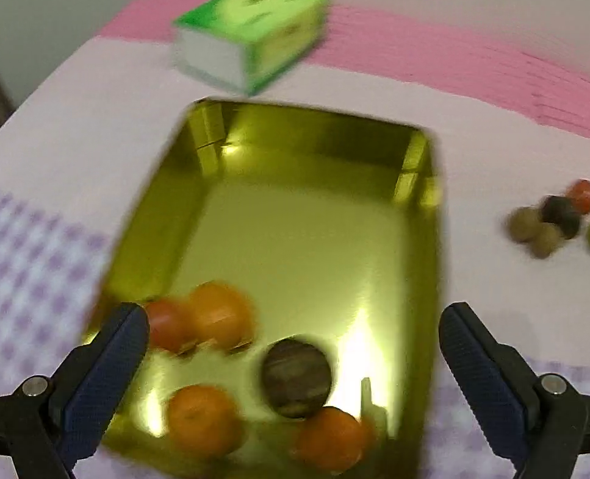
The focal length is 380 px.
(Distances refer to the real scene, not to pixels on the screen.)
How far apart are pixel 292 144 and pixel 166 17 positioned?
0.308m

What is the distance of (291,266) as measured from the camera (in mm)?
244

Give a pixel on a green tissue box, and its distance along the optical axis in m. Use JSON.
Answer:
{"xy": [251, 34], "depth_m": 0.282}

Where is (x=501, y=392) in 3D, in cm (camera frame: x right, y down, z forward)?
(4.7, 3.6, 7.2)

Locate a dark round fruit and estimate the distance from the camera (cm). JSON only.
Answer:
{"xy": [297, 376], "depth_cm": 16.6}

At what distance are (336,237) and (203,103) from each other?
0.445 feet

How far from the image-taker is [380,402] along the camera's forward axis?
202 mm

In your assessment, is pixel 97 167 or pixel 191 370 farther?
pixel 97 167

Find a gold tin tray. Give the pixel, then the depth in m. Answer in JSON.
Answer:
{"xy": [315, 147], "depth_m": 0.283}

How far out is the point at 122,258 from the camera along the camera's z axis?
19.7 cm

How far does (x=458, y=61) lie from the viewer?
36.9cm

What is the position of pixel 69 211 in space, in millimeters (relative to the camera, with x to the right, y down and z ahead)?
(-181, -19, 263)

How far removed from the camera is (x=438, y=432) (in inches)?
7.50

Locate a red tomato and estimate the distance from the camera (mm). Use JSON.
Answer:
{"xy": [169, 326], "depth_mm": 198}

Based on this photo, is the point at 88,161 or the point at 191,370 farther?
the point at 88,161

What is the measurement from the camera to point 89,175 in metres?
0.281

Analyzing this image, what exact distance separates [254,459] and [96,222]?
0.199 metres

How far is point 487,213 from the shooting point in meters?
0.268

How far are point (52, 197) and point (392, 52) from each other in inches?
14.81

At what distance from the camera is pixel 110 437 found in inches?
6.81

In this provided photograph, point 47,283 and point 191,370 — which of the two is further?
point 47,283
